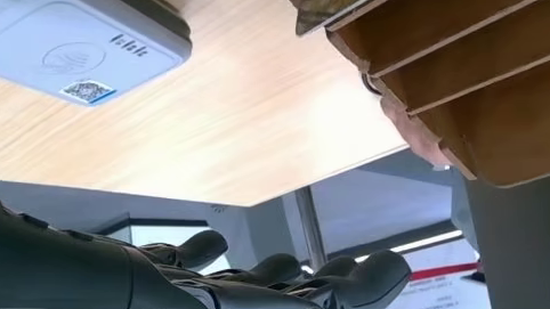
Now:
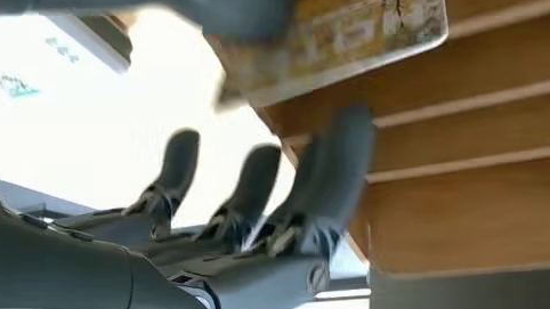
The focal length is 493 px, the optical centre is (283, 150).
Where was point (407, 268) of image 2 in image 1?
[518, 176]
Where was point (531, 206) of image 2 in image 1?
out of view
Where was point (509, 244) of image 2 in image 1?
out of view
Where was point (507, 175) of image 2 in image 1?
out of view
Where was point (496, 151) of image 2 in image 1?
out of view
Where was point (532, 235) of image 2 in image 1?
out of view
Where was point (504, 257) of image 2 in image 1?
out of view
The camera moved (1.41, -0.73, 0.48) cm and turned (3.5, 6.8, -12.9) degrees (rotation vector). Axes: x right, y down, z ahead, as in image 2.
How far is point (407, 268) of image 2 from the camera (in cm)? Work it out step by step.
In image 1: (518, 176)
Lens distortion: small
Corrected for the turn = (518, 176) rotated by (-3.5, -6.8, 12.9) degrees = (437, 248)
Disparity in x = 437 - 407 = 30 px
Pixels from centre = 437 - 283 = 154 px
Depth = (focal length * move right - pixels from centre * move ahead) / disparity = (493 * 1.41 - 154 * 0.48) / 30 = (695.13 - 73.92) / 30 = 621.21 / 30 = 20.7 cm
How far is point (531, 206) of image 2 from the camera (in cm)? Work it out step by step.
In image 1: out of view, so can't triangulate
Depth: about 19.0 cm
